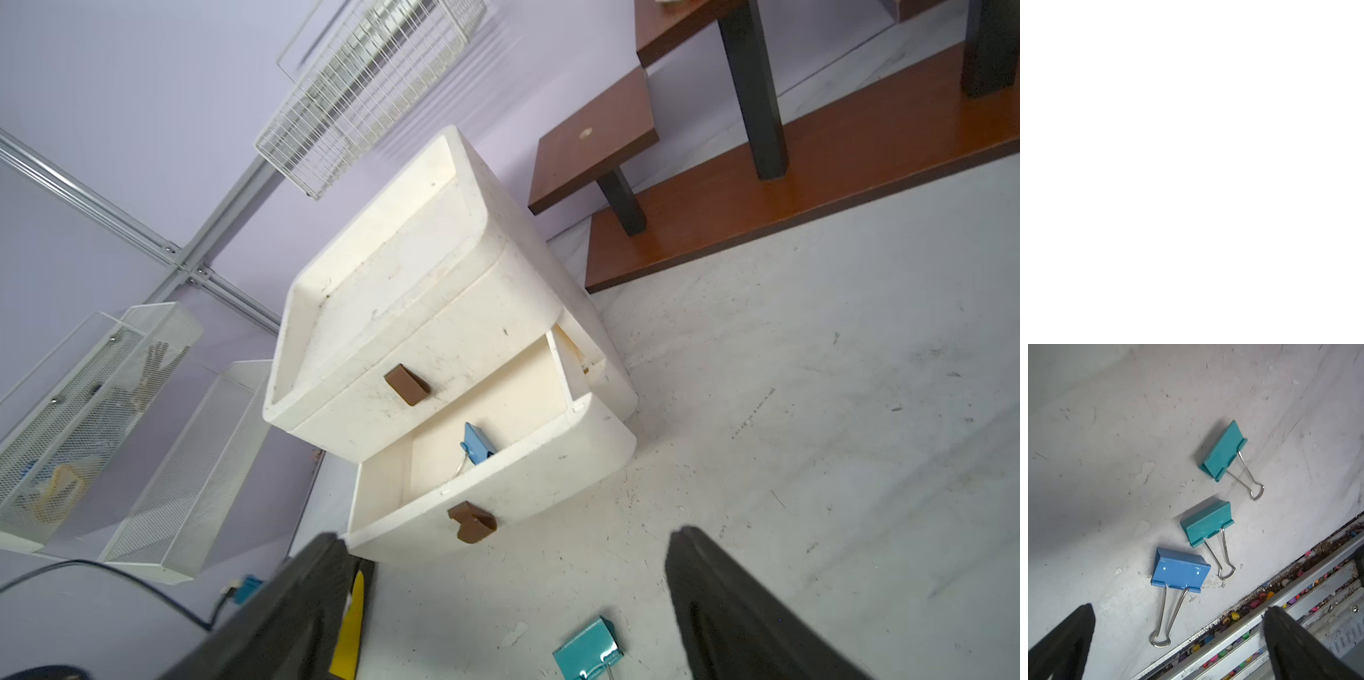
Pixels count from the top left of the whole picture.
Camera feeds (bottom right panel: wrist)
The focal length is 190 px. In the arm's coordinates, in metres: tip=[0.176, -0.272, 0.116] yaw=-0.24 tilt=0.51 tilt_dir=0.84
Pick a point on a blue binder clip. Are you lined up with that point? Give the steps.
Blue binder clip: pixel (1180, 569)
Going straight down, the gripper lands at: (1160, 566)
Error right in the image ≈ 0.020 m
Error up in the image ≈ -0.004 m
Image right, in the arm's axes = (cos(yaw), sin(yaw)) = (cos(-0.24), sin(-0.24)) = (0.971, -0.238)
Image up, in the arm's axes = (-sin(yaw), cos(yaw)) = (0.238, 0.971)
Move = error right · image right + error up · image up = 0.020 · (0.971, -0.238) + (-0.004) · (0.238, 0.971) = (0.018, -0.009) m
Goal = tip + move = (0.176, -0.272) + (0.018, -0.009) = (0.194, -0.281) m
Distance to move = √(0.018² + (-0.009)²) = 0.02012 m
Lined up (within 0.02 m)? 0.02012 ≥ 0.02, so no
